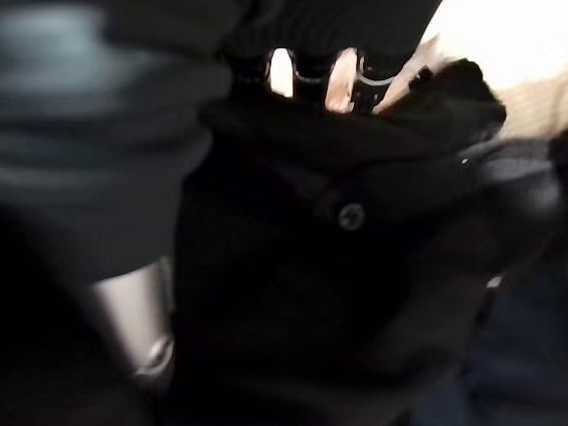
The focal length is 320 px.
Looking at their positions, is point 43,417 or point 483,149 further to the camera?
point 483,149

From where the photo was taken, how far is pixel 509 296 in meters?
0.195

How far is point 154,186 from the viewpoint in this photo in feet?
0.191

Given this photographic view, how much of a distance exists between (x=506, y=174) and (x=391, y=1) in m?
0.111

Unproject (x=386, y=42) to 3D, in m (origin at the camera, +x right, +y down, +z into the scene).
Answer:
(0.031, -0.051, 0.101)

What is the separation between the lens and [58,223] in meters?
0.054

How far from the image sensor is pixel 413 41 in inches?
4.10

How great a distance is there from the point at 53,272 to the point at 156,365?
0.111 ft

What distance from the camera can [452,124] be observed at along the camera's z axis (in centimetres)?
14.1

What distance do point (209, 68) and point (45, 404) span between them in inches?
2.99

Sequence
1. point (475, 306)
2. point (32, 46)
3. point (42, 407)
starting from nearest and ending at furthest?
point (32, 46)
point (42, 407)
point (475, 306)

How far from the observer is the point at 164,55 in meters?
0.049

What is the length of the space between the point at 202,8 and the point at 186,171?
0.027 metres

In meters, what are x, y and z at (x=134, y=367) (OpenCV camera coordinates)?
(-0.037, 0.038, 0.075)

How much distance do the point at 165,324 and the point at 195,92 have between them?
0.181 feet

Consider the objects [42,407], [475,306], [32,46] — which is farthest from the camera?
[475,306]

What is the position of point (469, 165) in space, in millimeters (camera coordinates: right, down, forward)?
(80, -20, 143)

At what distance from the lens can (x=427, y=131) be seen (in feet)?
0.449

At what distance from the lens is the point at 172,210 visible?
65mm

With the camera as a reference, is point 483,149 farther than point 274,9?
Yes

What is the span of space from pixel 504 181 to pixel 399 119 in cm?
6.1

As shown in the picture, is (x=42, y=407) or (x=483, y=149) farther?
(x=483, y=149)

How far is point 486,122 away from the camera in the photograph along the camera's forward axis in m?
0.154
